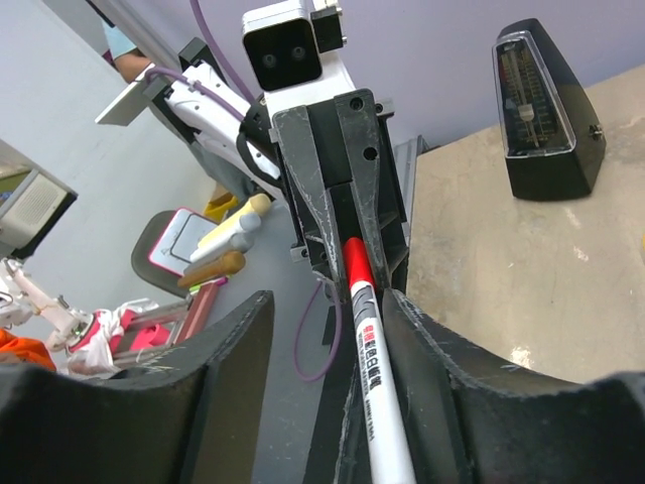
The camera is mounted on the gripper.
Query: Would a move to the left bring the gripper in line with the marker @ (390,463)?
Result: No
